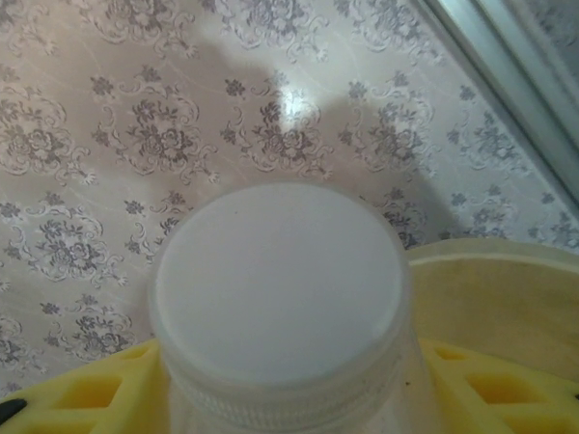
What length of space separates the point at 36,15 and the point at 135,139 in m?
0.090

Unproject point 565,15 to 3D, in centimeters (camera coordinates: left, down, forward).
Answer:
(-15.4, -11.2, 20.5)

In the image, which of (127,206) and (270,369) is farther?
(127,206)

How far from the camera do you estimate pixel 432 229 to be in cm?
32.2

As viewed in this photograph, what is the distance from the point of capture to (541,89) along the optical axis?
9.95 inches

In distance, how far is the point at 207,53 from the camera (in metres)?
0.249

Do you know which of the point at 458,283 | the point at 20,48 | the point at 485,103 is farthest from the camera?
the point at 485,103

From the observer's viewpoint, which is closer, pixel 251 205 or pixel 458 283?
pixel 251 205

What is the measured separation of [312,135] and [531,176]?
193mm

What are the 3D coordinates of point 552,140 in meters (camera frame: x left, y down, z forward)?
(-0.196, -0.057, 0.275)

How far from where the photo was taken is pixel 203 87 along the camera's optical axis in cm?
25.7

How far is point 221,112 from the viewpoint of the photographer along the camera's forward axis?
0.868 ft

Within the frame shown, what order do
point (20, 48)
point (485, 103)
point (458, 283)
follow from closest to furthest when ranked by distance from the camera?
point (458, 283)
point (20, 48)
point (485, 103)

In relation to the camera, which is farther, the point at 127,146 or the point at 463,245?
the point at 127,146

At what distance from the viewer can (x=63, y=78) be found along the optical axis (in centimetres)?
24.4

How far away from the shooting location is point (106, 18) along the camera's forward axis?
23.4cm

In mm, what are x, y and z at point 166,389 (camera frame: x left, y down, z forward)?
(24, 34, 74)

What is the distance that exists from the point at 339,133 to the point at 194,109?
0.346ft

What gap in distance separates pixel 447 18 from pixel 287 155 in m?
0.140

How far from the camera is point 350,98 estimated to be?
271 mm

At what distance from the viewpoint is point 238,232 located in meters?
0.066

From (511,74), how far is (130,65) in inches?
10.08

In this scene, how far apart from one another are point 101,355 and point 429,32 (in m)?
0.370
